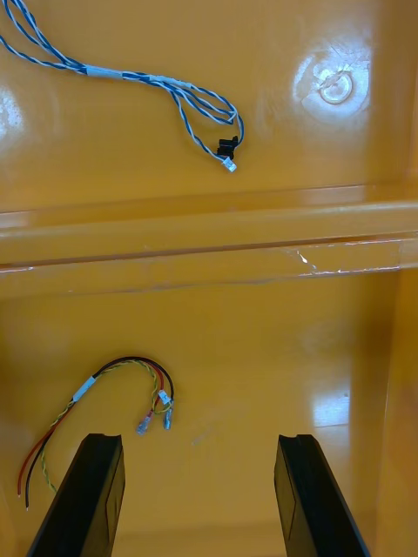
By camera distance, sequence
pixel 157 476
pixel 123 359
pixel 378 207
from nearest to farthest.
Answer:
pixel 378 207 → pixel 123 359 → pixel 157 476

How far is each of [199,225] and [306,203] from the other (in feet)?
0.18

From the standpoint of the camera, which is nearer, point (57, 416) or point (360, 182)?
point (360, 182)

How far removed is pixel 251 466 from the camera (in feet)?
0.88

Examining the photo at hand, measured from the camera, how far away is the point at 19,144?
0.20 metres

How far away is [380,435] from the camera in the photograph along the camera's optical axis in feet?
0.86

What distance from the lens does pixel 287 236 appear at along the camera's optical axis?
15.4 cm

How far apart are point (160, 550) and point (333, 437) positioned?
0.577 feet

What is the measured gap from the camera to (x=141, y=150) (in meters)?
0.20

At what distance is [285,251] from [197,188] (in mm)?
78

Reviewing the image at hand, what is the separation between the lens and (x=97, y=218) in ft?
0.54

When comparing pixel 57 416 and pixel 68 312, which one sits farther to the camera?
pixel 57 416

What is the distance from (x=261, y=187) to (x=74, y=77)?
0.12 meters

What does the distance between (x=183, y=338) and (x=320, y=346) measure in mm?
97

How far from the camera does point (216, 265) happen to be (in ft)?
0.51

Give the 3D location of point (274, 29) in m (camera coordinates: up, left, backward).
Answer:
(0.137, -0.040, -0.186)

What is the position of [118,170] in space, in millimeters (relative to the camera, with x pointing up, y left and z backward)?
(64, 49, -204)

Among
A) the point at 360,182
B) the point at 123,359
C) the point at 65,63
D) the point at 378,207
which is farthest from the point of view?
the point at 123,359

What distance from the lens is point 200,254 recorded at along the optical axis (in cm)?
15.5

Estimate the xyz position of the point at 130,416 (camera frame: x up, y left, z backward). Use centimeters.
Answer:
(-10.2, 5.3, -25.2)

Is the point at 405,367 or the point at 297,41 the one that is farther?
the point at 405,367

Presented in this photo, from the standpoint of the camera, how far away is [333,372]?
246mm

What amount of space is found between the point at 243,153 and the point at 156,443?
0.706 feet
